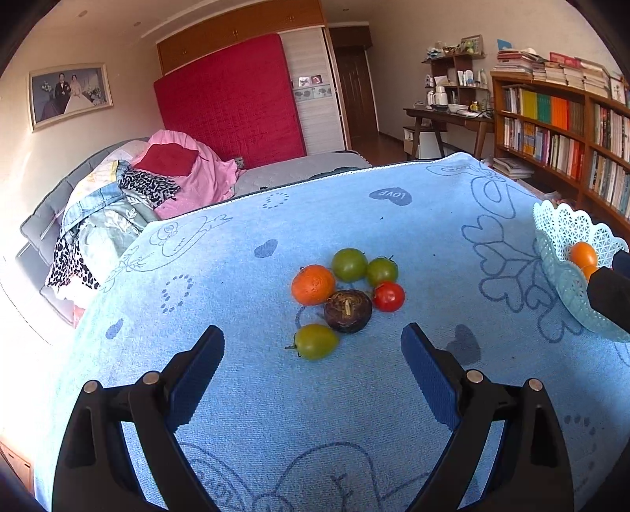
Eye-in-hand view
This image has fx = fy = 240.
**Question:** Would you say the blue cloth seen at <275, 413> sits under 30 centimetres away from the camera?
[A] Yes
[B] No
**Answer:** [A] Yes

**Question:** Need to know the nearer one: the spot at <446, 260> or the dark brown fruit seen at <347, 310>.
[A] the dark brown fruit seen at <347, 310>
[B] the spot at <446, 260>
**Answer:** [A] the dark brown fruit seen at <347, 310>

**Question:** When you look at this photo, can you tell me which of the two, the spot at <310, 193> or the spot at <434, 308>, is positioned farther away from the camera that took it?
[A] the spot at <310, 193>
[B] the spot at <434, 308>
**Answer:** [A] the spot at <310, 193>

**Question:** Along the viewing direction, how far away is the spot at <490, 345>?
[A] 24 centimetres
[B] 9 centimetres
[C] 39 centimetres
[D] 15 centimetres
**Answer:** [D] 15 centimetres

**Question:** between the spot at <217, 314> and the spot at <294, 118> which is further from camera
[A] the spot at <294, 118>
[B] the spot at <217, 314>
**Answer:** [A] the spot at <294, 118>

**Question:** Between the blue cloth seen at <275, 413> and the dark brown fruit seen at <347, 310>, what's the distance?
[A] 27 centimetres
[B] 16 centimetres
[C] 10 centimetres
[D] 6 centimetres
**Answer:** [C] 10 centimetres

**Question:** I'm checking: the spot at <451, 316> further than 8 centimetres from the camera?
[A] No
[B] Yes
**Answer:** [B] Yes

